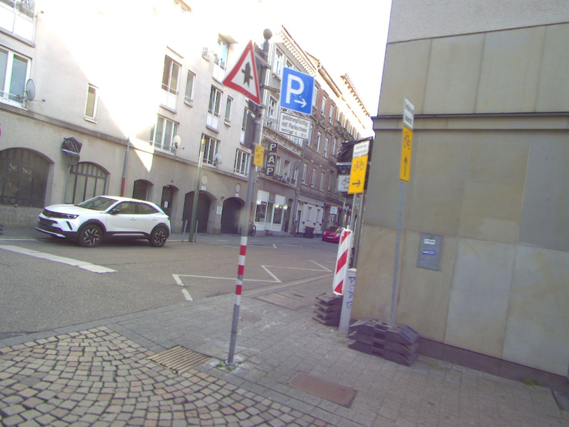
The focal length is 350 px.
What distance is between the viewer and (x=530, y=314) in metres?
3.91

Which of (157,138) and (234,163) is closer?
(157,138)

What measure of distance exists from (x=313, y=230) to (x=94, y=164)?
22.3 metres

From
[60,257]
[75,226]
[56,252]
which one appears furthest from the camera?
[75,226]

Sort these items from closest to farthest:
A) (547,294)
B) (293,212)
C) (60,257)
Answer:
(547,294), (60,257), (293,212)

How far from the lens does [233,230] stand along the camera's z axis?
77.7ft

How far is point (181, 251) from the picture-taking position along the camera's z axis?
39.3ft

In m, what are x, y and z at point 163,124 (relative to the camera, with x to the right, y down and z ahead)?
(-5.65, -3.99, 16.57)

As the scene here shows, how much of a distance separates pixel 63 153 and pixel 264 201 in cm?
1486

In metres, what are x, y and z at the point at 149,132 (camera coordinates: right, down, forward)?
(-5.99, -3.47, 15.78)

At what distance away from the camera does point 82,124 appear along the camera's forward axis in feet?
42.7

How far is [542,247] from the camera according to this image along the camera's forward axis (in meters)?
3.90

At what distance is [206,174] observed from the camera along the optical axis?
64.4ft

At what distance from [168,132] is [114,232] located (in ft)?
24.6

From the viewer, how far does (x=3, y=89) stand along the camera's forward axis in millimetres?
10757

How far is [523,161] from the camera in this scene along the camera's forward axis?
405 centimetres

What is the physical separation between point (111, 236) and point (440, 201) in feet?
32.3

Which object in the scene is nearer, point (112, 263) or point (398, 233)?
point (398, 233)

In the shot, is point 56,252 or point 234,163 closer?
point 56,252

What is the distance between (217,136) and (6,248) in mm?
13217

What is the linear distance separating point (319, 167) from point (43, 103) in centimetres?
2591

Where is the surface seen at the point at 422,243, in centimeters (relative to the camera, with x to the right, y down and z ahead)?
(178, 38, 449)

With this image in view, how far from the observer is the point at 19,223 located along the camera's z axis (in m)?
11.4
